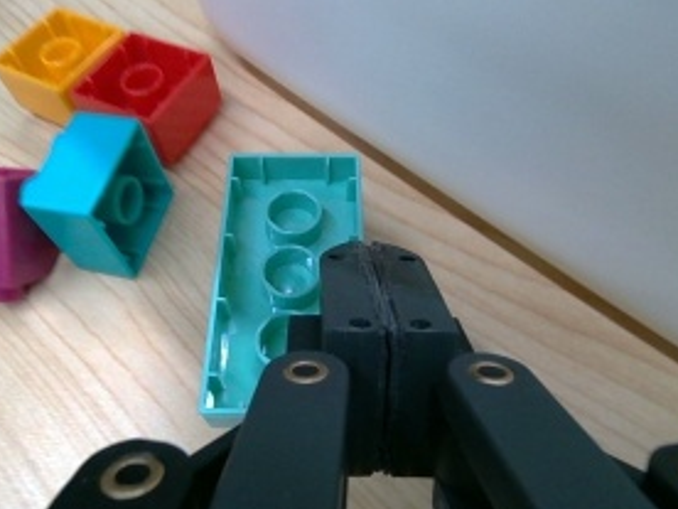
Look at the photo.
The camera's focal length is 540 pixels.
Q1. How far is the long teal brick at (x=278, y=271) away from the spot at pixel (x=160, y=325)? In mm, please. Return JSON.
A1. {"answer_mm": 38}

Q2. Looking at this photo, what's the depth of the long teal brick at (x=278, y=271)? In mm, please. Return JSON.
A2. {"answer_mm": 131}

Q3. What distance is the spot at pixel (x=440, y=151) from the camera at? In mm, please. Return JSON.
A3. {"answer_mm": 133}

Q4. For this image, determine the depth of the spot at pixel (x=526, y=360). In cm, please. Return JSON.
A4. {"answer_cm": 13.2}

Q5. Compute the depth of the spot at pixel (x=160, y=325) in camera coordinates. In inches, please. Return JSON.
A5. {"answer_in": 5.6}

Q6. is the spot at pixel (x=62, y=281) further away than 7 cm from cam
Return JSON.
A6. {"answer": true}

